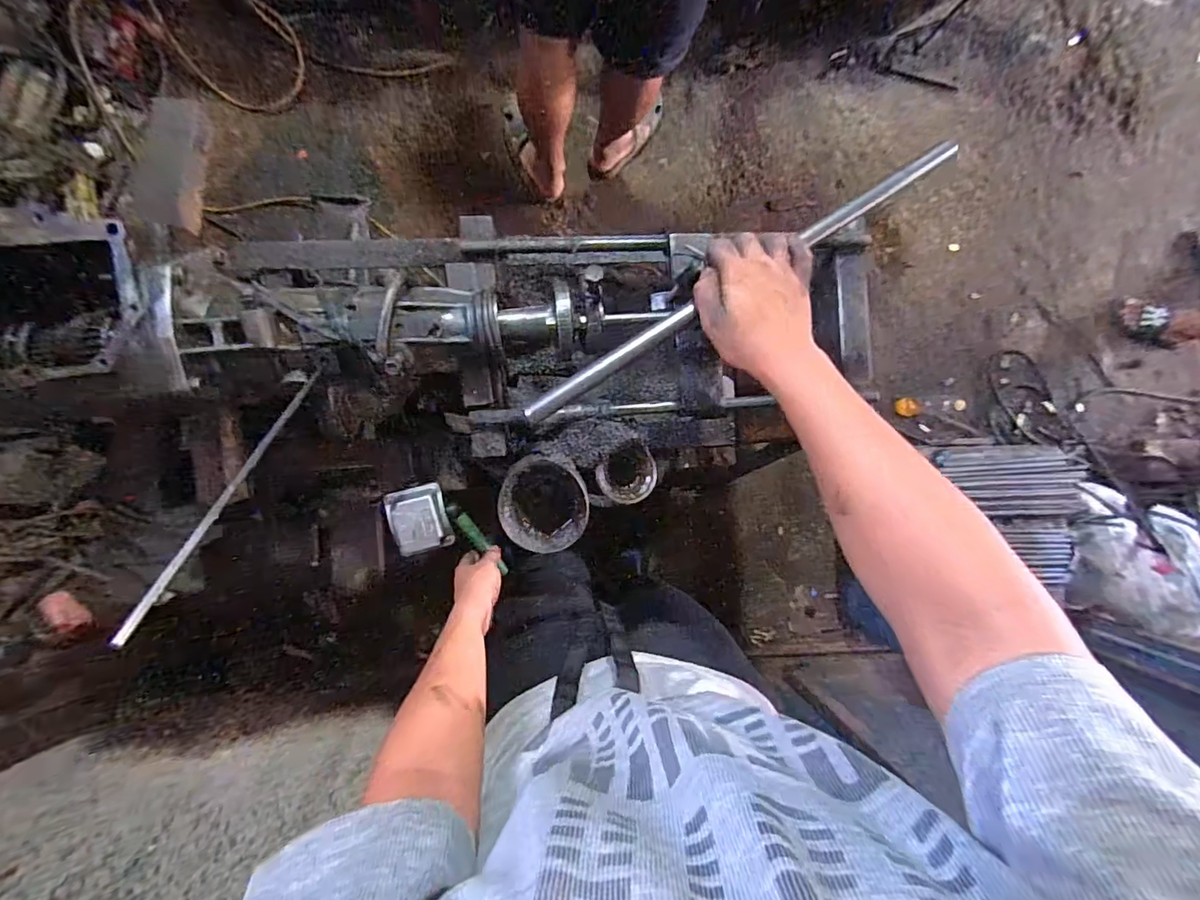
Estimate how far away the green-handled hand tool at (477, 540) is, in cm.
71.1
